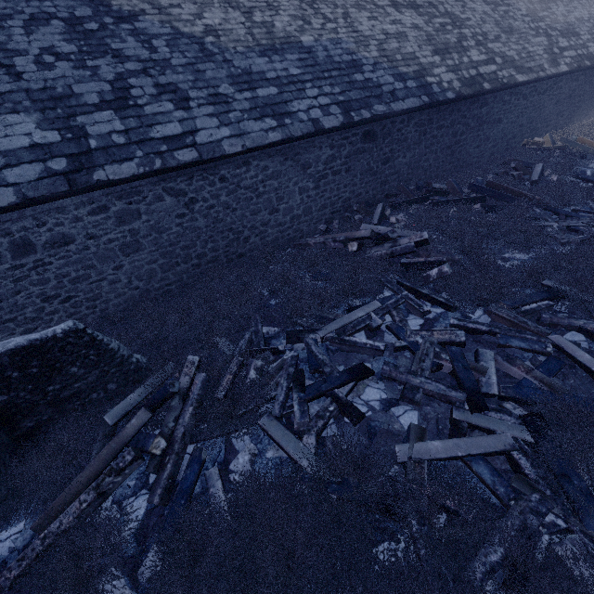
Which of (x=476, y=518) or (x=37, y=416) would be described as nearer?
(x=476, y=518)

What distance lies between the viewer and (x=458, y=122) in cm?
1023

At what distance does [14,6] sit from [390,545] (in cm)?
1050

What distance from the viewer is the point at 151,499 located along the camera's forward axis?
3.49m

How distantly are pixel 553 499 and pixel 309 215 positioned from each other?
726cm

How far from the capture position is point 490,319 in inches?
207

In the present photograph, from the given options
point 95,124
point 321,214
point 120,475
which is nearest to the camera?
point 120,475

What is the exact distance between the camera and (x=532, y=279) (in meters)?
5.84

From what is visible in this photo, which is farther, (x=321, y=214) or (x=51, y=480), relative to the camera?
(x=321, y=214)

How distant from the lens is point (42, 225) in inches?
205

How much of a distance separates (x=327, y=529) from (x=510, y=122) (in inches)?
608

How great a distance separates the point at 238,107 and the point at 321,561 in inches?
310

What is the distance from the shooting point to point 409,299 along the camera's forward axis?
19.0 ft

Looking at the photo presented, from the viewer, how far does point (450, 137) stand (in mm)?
10336

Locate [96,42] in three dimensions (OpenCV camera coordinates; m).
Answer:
(-4.06, -5.18, 6.04)

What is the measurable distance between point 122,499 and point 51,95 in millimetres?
6841

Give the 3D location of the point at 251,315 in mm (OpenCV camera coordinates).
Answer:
(-924, 364, 5977)

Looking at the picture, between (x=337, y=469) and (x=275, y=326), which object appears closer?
(x=337, y=469)

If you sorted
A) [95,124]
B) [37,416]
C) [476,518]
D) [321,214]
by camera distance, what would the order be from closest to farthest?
[476,518] < [37,416] < [95,124] < [321,214]

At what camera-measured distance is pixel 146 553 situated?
3146 millimetres

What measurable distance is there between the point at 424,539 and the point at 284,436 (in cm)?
178

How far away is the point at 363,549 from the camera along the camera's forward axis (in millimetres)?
2889

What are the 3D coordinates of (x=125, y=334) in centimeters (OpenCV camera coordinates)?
(-330, 72, 573)
